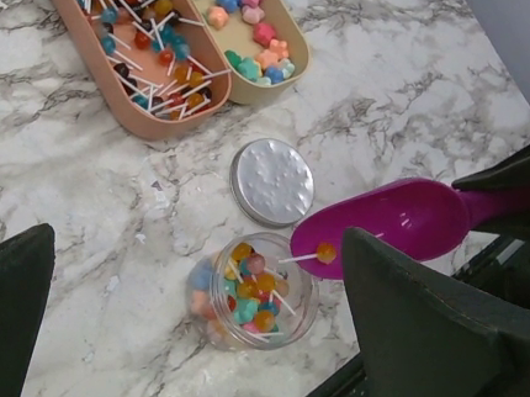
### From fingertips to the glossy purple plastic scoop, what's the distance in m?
0.239 m

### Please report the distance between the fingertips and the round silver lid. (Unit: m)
0.299 m

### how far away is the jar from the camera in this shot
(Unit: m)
0.337 m

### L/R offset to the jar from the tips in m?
right 0.013 m

